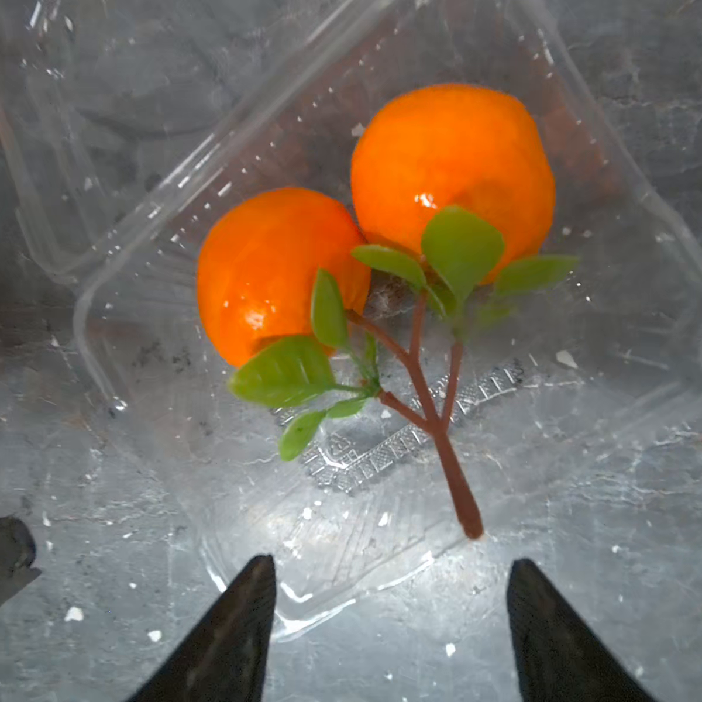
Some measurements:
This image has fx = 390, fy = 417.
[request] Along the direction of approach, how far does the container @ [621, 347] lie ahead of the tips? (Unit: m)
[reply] ~0.075 m
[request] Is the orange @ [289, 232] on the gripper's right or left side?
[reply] left
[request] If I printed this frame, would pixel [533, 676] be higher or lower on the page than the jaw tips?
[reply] lower
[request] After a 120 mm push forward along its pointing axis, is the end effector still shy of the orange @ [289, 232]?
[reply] no
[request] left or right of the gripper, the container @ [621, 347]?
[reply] right
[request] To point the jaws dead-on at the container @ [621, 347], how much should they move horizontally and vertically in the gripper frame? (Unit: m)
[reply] right 0.086 m / up 0.022 m
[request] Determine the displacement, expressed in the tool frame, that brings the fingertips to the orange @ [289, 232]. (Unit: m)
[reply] left 0.034 m / up 0.064 m / forward 0.061 m
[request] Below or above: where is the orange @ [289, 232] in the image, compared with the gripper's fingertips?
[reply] above
